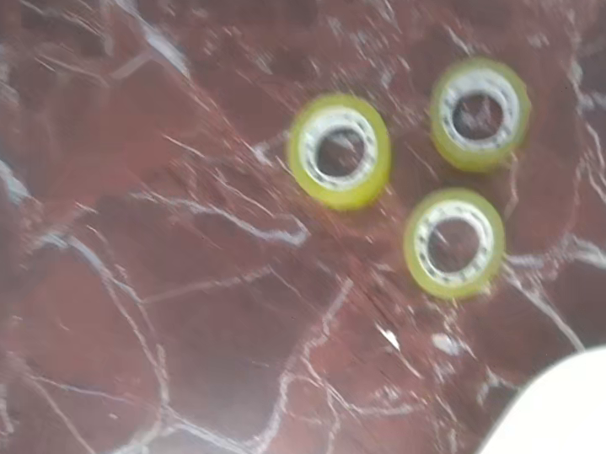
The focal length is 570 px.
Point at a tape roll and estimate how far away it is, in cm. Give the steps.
Pixel: (338, 119)
Edge pixels: (286, 152), (391, 152)
Apparent size = 391 - 286 = 105 px
Physical size ≈ 4.9 cm
Distance = focal length × physical size / apparent size = 570 × 4.9 / 105 = 26.6 cm
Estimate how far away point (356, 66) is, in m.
0.285
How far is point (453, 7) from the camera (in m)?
0.283
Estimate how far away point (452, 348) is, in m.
0.276
